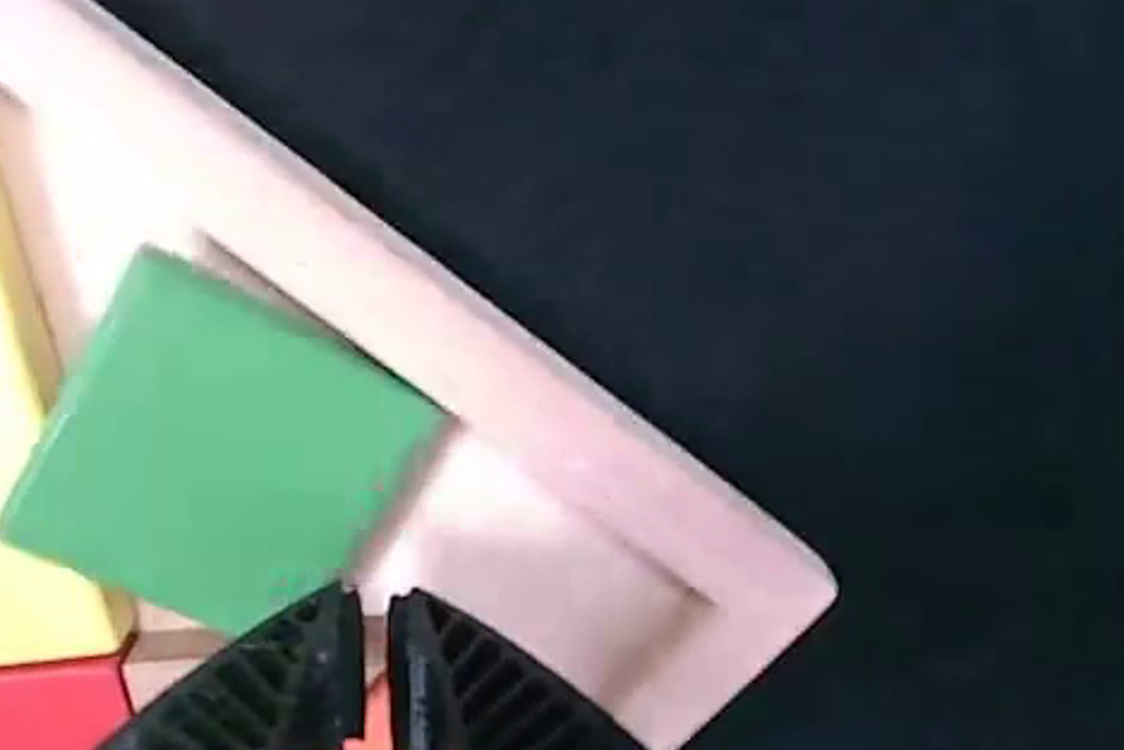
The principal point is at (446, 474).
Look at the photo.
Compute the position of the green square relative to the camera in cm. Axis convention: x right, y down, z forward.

(-2.5, -0.2, 12.3)

